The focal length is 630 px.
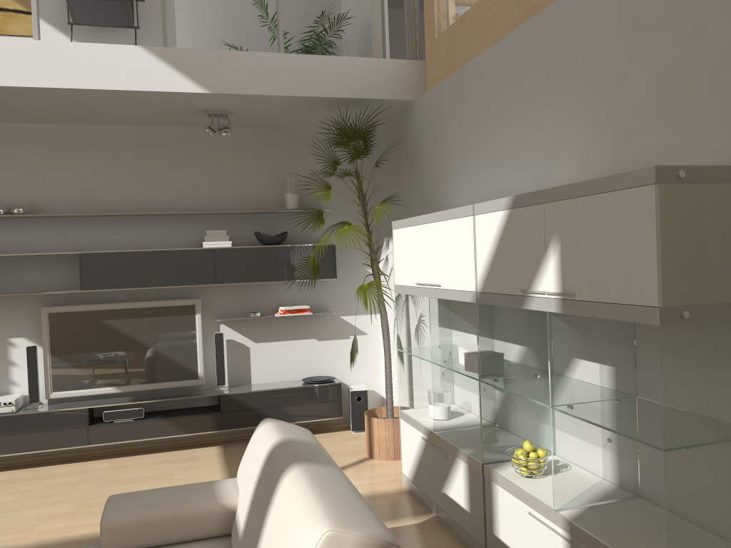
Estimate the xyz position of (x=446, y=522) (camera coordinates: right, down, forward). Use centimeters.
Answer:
(45, 139, 352)

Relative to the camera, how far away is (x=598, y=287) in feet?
7.06

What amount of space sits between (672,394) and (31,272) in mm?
4790

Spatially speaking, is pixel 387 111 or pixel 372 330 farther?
pixel 372 330

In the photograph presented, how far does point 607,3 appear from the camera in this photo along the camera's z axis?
264 cm

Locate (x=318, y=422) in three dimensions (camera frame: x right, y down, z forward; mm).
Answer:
(-429, 1345, 5719)

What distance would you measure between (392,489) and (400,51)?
757 cm

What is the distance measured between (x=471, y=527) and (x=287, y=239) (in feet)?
10.3

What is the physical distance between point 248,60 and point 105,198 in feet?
5.77

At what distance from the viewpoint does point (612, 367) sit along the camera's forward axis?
8.33 ft

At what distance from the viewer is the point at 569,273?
231 centimetres

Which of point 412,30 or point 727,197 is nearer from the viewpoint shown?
point 727,197

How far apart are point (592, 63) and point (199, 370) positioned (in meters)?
3.92

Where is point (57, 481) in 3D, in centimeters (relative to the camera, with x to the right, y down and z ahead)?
(-222, 150, 456)

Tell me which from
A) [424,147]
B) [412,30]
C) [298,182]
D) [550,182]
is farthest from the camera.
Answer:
[298,182]

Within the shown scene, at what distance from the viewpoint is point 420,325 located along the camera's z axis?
425cm

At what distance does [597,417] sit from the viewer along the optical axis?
2.27m

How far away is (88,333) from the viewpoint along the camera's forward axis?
16.7 feet

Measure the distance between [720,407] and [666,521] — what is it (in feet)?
1.26

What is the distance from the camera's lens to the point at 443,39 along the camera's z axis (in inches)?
176

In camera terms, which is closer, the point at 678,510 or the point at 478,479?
the point at 678,510

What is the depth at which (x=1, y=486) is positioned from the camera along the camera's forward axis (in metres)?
4.50

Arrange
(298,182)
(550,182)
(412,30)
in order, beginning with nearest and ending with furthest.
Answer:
1. (550,182)
2. (412,30)
3. (298,182)
